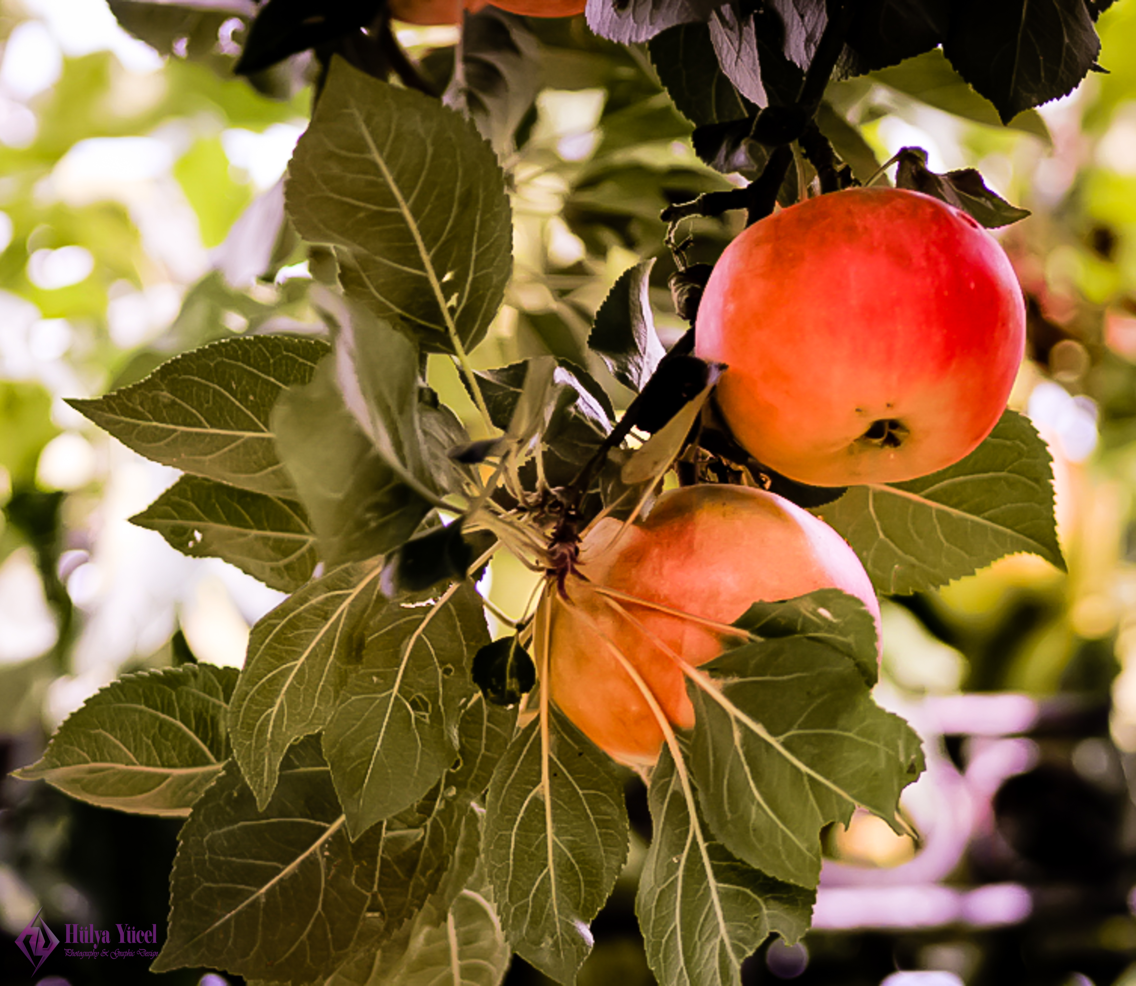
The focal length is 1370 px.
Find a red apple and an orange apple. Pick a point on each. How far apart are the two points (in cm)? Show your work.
Red apple: at (863, 336), depth ≈ 28.9 cm
Orange apple: at (679, 581), depth ≈ 31.0 cm
Offset in the image plane ≈ 6.5 cm
Depth offset = 31.0 - 28.9 = 2.1 cm
Straight-line distance = √(offset in the image plane² + depth offset²) = √(6.5² + 2.1²) = 6.8 cm
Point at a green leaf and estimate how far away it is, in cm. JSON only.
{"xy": [406, 207], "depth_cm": 28.9}
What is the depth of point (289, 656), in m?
0.315
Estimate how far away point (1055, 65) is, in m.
0.322
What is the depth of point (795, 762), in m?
0.289
